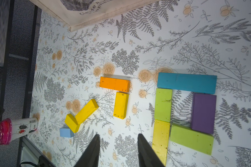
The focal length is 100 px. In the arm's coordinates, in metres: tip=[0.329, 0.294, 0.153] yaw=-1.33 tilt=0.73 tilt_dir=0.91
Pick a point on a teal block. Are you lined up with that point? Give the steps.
Teal block: at (186, 84)
Going straight down, the gripper lands at: (147, 113)
Offset right in the picture ≈ 0.074 m
Offset up in the picture ≈ 0.058 m
Picture right, in the arm's axes = (cos(yaw), sin(yaw)) = (cos(-1.33), sin(-1.33)) = (0.238, -0.971)
Picture up, in the arm's axes = (-sin(yaw), cos(yaw)) = (0.971, 0.238)
Move = offset right · picture right + offset up · picture up = 0.074 · (0.238, -0.971) + 0.058 · (0.971, 0.238) = (0.074, -0.058) m
Target = tip + move = (0.329, 0.294) + (0.074, -0.058) = (0.403, 0.236) m
Distance to move = √(0.074² + (-0.058)²) = 0.094 m
Lined up (within 0.02 m)? 0.094 ≥ 0.02, so no
